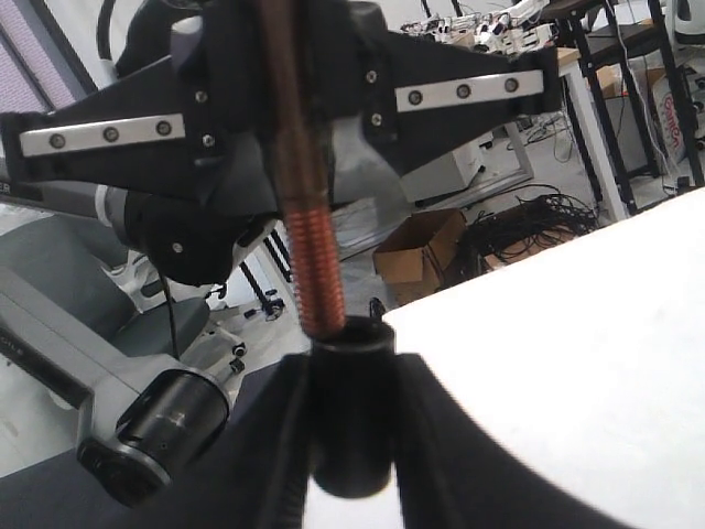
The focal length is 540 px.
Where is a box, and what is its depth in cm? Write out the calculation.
Pixel: (414, 258)
Endpoints: (381, 275), (462, 234)
Size in the image = sqrt((462 - 381)**2 + (275 - 234)**2) = 91 px
Physical size ~ 37.0 cm
Distance = focal length * physical size / size in the image = 540 * 37.0 / 91 = 219.6 cm
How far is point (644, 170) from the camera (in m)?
2.283
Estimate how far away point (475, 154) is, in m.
3.315
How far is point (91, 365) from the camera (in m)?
0.440
